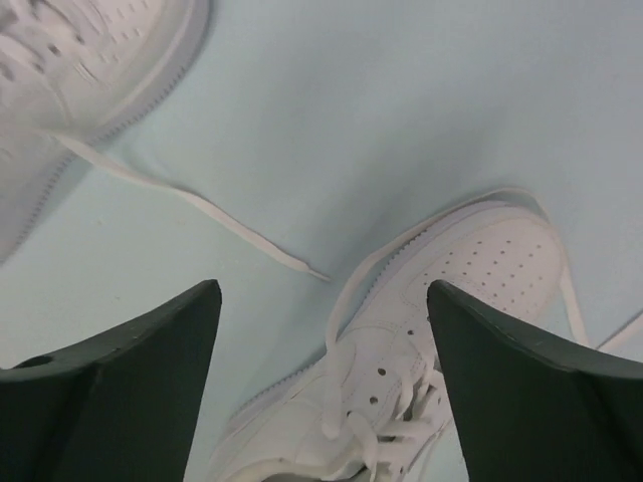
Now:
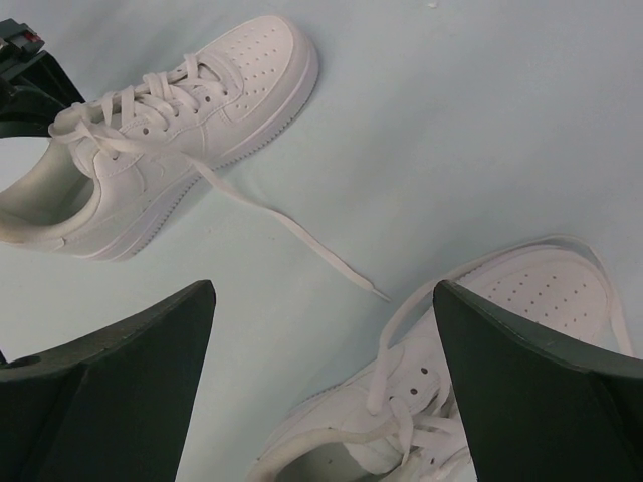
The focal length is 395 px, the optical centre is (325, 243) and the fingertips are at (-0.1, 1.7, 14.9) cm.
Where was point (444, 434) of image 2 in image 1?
[410, 441]
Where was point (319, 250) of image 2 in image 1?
[241, 231]
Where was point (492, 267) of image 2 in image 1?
[440, 233]
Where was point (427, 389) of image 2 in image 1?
[388, 395]
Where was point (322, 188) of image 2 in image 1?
[234, 155]
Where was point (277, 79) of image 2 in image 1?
[153, 17]
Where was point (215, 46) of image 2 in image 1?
out of view
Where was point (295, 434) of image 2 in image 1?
[242, 466]
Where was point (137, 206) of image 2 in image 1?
out of view
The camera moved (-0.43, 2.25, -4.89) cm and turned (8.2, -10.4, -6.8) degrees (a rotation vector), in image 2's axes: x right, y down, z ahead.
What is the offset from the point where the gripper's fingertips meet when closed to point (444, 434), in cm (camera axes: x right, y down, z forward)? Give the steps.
In image 1: (410, 441)
Lens distortion: small
With the camera's turn undone = (410, 441) rotated by (-8.2, 10.4, 6.8) degrees = (469, 547)
Disparity in y = 547 - 434 = 113 px
Pixels from centre = 547 - 243 = 304 px
Depth = (focal length * move down - pixels from centre * move ahead) / disparity = (395 * 2.25 - 304 * (-4.89)) / 113 = (888.75 - (-1486.56)) / 113 = 2375.31 / 113 = 21.0 cm
Right of the camera = (x - centre x) * depth / focal length = (444 - 325) * 21.0 / 395 = 6.3 cm
Down from the camera = (y - centre y) * depth / focal length = (434 - 243) * 21.0 / 395 = 10.2 cm
From the fingertips = (right, down, depth) - fingertips = (6.3, 10.2, 21.0) - (-0.1, 1.7, 14.9) = (6.4, 8.5, 6.1) cm
Between the fingers? no
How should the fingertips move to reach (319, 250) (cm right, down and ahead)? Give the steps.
In image 1: (241, 231)
Lens distortion: small
With the camera's turn undone = (241, 231) rotated by (-8.2, 10.4, 6.8) degrees = (312, 282)
Disparity in y = 282 - 250 = 32 px
Pixels from centre = 282 - 243 = 39 px
Depth = (focal length * move down - pixels from centre * move ahead) / disparity = (395 * 2.25 - 39 * (-4.89)) / 32 = (888.75 - (-190.71)) / 32 = 1079.46 / 32 = 33.7 cm
Right of the camera = (x - centre x) * depth / focal length = (319 - 325) * 33.7 / 395 = -0.5 cm
Down from the camera = (y - centre y) * depth / focal length = (250 - 243) * 33.7 / 395 = 0.6 cm
From the fingertips = (right, down, depth) - fingertips = (-0.5, 0.6, 33.7) - (-0.1, 1.7, 14.9) = (-0.4, -1.1, 18.8) cm
Between the fingers? no
